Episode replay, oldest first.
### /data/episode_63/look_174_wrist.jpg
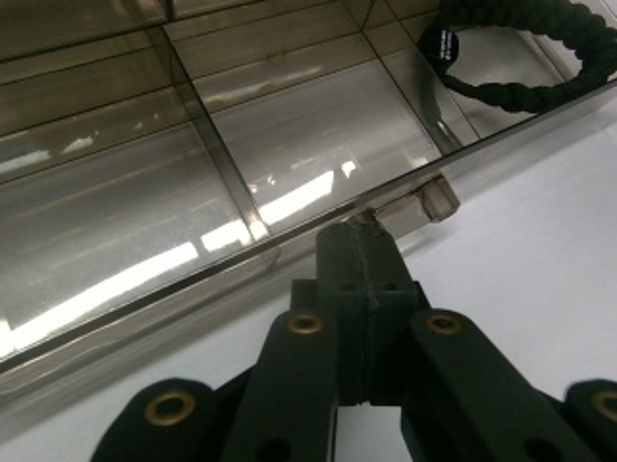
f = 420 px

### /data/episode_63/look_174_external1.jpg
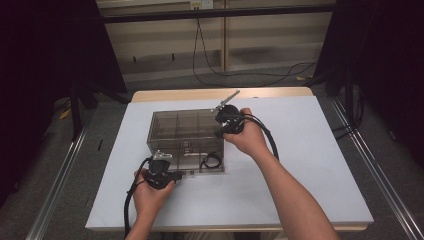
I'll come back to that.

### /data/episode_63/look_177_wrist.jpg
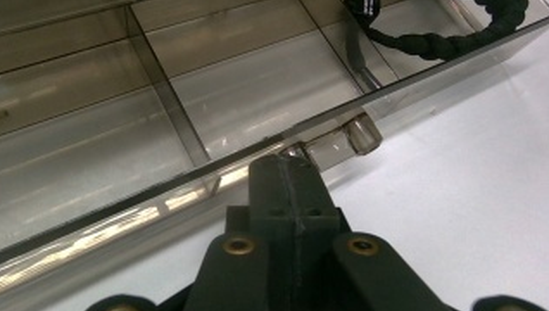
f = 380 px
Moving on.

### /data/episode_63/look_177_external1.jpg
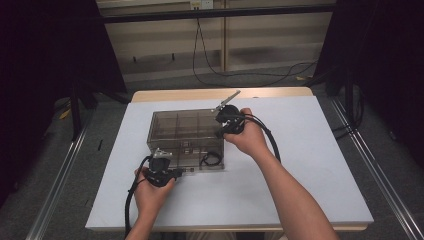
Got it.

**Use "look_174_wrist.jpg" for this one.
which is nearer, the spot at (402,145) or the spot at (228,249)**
The closer one is the spot at (228,249).

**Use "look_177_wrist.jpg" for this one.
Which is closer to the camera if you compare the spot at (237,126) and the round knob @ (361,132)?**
That's the round knob @ (361,132).

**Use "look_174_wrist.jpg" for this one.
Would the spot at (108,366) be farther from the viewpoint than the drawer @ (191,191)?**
no

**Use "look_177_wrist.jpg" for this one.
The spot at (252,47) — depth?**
It's about 0.146 meters away.

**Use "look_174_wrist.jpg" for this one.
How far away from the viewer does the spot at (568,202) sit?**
About 0.150 meters from the camera.

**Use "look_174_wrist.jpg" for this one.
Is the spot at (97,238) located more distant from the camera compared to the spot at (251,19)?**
no

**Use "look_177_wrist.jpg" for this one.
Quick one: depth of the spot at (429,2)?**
Depth: 0.185 meters.

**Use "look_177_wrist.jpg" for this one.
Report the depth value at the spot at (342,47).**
0.160 meters from the camera.

